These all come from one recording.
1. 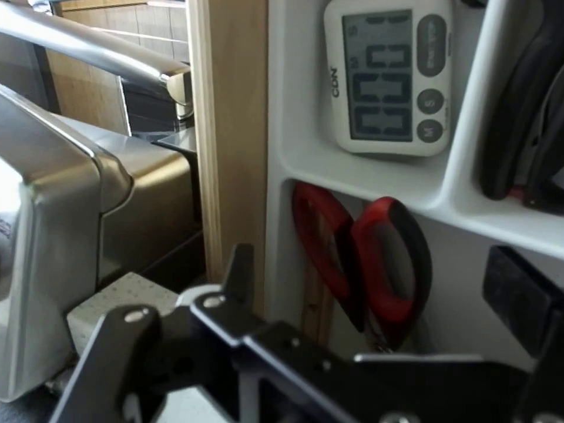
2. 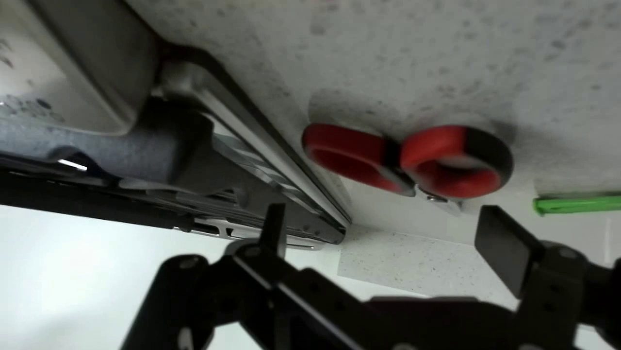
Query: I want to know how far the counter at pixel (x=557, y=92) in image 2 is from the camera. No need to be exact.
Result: 101 mm
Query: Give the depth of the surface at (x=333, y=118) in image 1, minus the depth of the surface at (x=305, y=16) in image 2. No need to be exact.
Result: 153 mm
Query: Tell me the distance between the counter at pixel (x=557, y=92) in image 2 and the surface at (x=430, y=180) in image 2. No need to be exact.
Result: 71 mm
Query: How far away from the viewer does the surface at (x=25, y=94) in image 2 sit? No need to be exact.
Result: 106 mm
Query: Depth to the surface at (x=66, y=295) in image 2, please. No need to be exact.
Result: 840 mm
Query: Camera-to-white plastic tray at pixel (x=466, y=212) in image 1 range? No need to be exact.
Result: 204 mm
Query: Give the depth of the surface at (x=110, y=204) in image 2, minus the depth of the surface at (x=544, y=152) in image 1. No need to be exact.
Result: 305 mm
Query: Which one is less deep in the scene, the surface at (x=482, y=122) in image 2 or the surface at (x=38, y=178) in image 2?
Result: The surface at (x=482, y=122) in image 2
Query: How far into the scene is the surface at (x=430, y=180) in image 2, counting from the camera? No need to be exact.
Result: 165 mm
